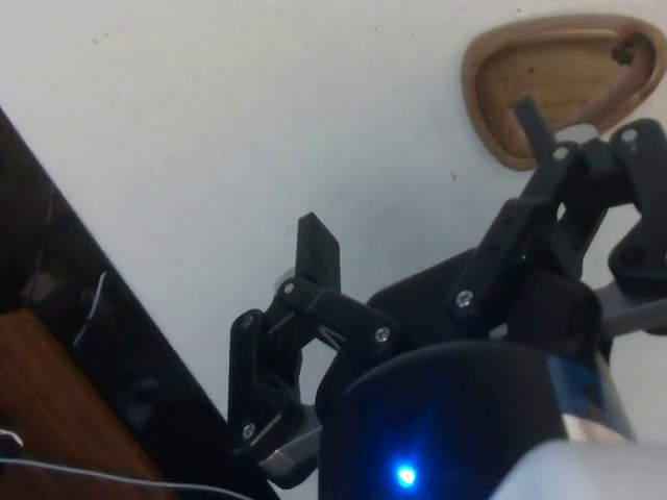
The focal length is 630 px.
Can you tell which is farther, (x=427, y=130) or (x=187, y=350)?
(x=187, y=350)

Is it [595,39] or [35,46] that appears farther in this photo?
[35,46]

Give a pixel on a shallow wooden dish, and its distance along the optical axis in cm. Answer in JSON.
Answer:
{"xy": [562, 78], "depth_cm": 32.6}

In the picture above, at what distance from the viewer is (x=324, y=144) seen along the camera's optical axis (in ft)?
1.301

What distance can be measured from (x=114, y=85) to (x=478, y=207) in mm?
251

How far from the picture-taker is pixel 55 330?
679 millimetres

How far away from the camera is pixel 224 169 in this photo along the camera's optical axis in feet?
1.419

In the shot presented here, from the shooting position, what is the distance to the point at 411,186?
15.49 inches

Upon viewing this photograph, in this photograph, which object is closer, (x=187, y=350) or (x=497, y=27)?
(x=497, y=27)

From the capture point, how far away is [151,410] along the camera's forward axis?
2.301 feet

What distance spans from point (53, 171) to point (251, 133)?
0.579 ft

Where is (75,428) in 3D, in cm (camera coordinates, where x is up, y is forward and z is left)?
(-19.9, 76.0, 31.0)

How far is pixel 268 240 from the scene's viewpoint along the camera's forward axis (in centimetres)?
45.6

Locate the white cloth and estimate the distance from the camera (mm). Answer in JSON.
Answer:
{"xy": [260, 105], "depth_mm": 396}

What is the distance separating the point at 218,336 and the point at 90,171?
166 millimetres

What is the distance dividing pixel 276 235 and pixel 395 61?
155 millimetres

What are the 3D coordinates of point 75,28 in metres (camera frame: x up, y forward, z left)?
(0.148, 0.407, 0.166)

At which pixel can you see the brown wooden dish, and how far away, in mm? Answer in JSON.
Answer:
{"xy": [542, 90], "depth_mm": 332}

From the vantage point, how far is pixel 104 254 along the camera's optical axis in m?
0.521

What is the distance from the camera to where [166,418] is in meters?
0.697
